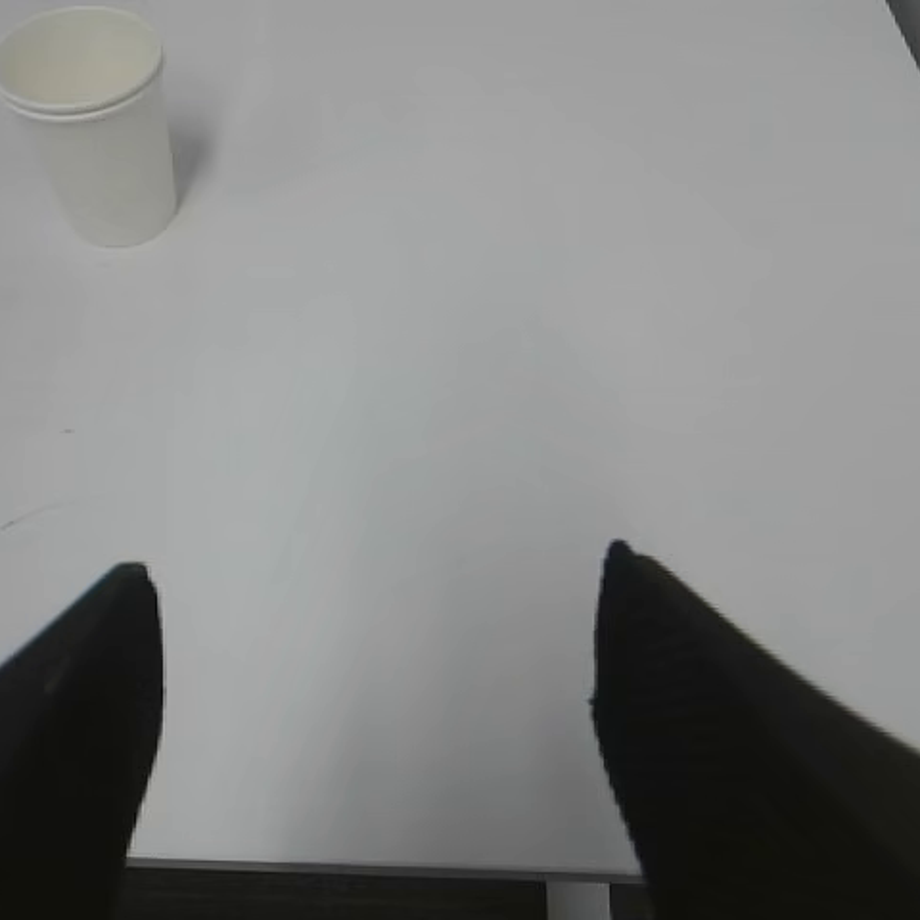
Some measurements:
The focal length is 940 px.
Left of the end effector or right of it, where's the paper cup at (77, 71)?
Answer: Left
What's the approach-axis offset to the paper cup at (77, 71) from the fingertips?
Answer: About 36.9 cm
